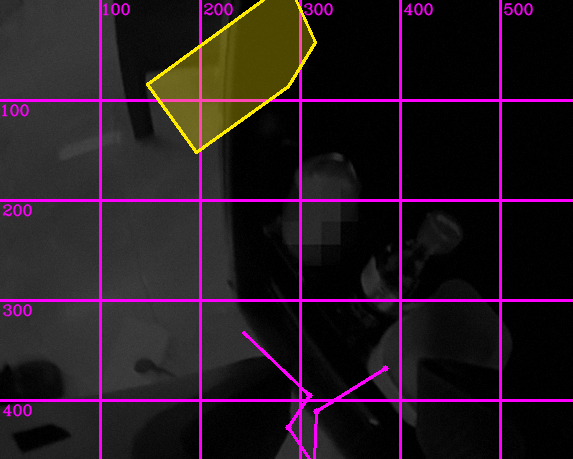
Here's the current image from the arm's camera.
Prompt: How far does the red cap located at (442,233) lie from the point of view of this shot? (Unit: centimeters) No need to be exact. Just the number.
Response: 15

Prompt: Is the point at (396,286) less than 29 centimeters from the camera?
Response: Yes

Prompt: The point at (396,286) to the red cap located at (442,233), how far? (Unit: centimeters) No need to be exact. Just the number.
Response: 6

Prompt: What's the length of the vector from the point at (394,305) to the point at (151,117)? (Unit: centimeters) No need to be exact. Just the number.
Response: 88

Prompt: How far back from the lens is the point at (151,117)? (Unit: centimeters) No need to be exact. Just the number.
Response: 79

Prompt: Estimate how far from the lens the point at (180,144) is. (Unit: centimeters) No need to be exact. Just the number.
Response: 81

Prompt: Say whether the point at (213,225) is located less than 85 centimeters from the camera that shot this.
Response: Yes

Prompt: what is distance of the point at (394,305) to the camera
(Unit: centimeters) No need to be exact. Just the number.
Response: 20

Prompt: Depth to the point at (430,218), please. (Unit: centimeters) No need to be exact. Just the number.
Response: 15

